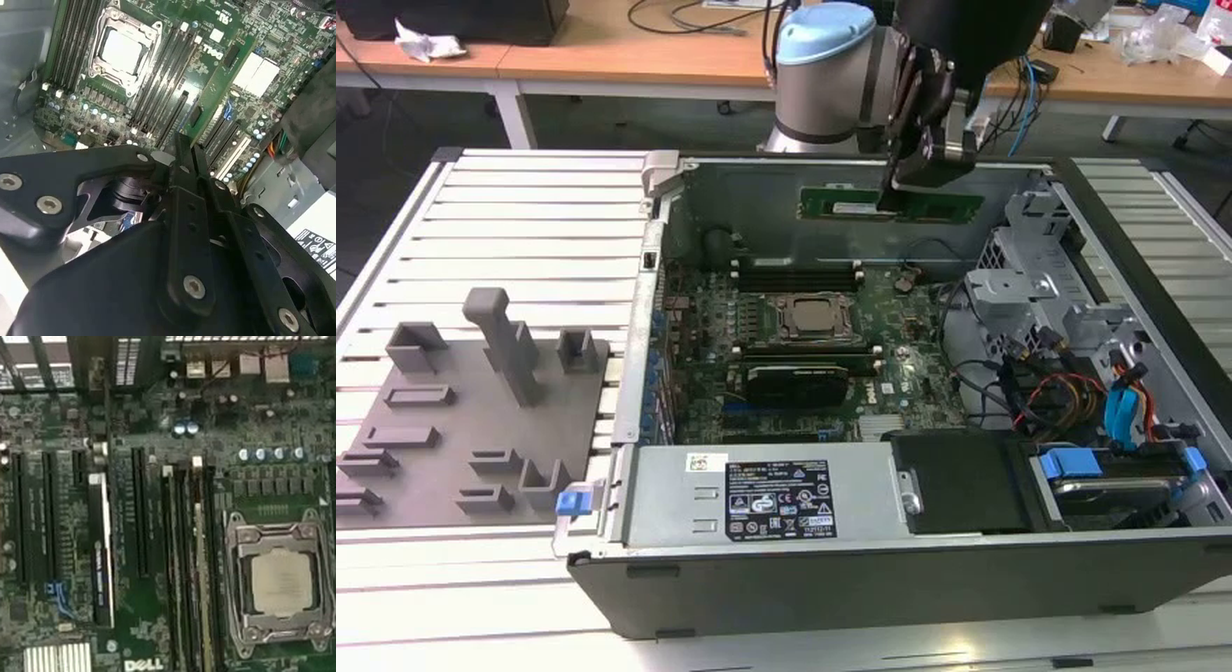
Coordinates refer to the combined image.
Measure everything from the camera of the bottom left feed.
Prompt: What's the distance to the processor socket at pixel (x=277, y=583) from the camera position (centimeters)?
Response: Looks like 38.9 centimeters.

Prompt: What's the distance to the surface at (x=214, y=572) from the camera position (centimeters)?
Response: Looks like 38.9 centimeters.

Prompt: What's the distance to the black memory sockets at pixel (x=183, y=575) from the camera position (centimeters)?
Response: Looks like 38.7 centimeters.

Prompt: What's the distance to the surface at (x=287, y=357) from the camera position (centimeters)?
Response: Looks like 39.1 centimeters.

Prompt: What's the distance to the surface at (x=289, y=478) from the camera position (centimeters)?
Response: Looks like 40.0 centimeters.

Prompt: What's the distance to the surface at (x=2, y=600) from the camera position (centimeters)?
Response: Looks like 37.5 centimeters.

